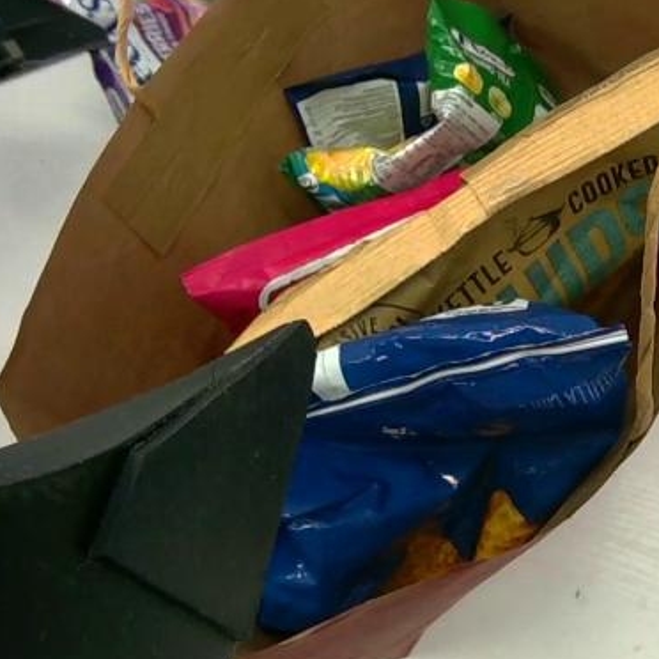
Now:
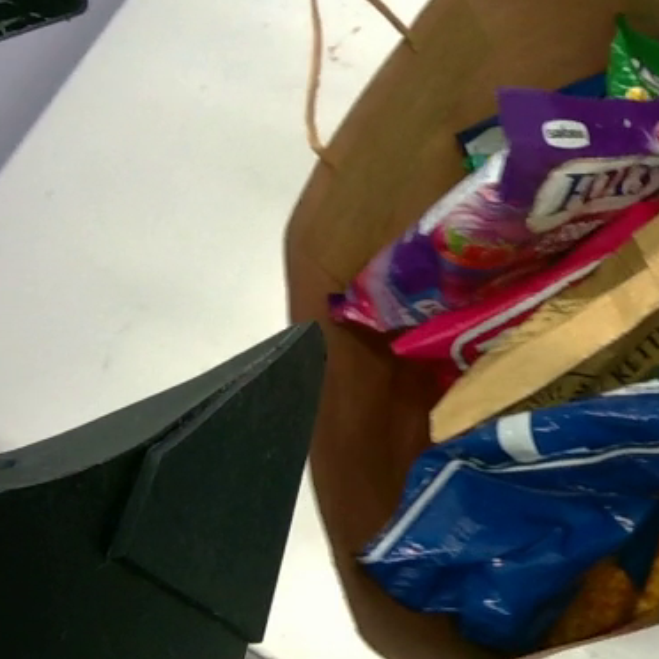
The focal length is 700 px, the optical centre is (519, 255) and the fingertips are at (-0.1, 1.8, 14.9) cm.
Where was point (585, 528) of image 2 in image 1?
[404, 485]
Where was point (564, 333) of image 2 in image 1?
[378, 257]
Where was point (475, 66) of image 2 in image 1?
[309, 25]
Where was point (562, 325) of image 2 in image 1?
[376, 248]
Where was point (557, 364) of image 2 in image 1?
[370, 289]
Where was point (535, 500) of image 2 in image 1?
[349, 456]
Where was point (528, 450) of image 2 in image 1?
[337, 387]
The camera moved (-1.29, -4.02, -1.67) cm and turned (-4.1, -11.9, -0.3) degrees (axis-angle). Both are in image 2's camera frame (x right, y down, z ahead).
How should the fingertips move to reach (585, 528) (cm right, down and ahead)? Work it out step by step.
Match in image 1: (404, 485)
Lens distortion: small
With the camera's turn undone = (404, 485) rotated by (4.1, 11.9, 0.3) degrees = (550, 428)
Disparity in y = 428 − 528 = -100 px
Pixels from centre = 428 − 255 = 173 px
Depth = (focal length × move down − pixels from centre × move ahead) ÷ disparity = (700 × (-4.02) − 173 × (-1.67)) ÷ (-100) = (-2814 − (-288.91)) ÷ (-100) = -2525.09 ÷ (-100) = 25.3 cm
Right of the camera = (x − centre x) × depth ÷ focal length = (585 − 519) × 25.3 ÷ 700 = 2.4 cm
Down from the camera = (y − centre y) × depth ÷ focal length = (528 − 255) × 25.3 ÷ 700 = 9.9 cm
Offset = (right, down, depth) − fingertips = (2.4, 9.9, 25.3) − (-0.1, 1.8, 14.9) = (2.5, 8.1, 10.4) cm
If I closed now, would that point be between the fingertips? no
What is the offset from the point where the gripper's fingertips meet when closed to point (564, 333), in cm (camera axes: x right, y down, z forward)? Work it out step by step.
Match in image 1: (378, 257)
Lens distortion: small
With the camera's turn undone = (378, 257) rotated by (4.1, 11.9, 0.3) degrees = (525, 207)
Disparity in y = 207 − 333 = -126 px
Pixels from centre = 207 − 255 = -48 px
Depth = (focal length × move down − pixels from centre × move ahead) ÷ disparity = (700 × (-4.02) − (-48) × (-1.67)) ÷ (-126) = (-2814 − 80.16) ÷ (-126) = -2894.16 ÷ (-126) = 23.0 cm
Right of the camera = (x − centre x) × depth ÷ focal length = (564 − 519) × 23.0 ÷ 700 = 1.5 cm
Down from the camera = (y − centre y) × depth ÷ focal length = (333 − 255) × 23.0 ÷ 700 = 2.6 cm
Offset = (right, down, depth) − fingertips = (1.5, 2.6, 23.0) − (-0.1, 1.8, 14.9) = (1.6, 0.8, 8.1) cm
If I closed now, would that point be between the fingertips? no
